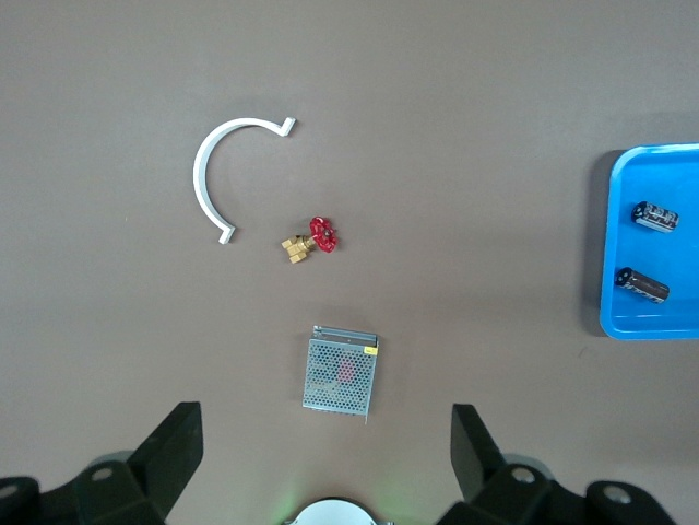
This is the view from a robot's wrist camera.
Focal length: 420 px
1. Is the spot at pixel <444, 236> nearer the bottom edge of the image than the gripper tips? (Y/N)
N.
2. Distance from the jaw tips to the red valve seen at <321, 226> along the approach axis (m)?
0.420 meters.
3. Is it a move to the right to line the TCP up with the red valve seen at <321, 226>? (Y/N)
N.
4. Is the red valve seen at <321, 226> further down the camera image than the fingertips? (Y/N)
N.
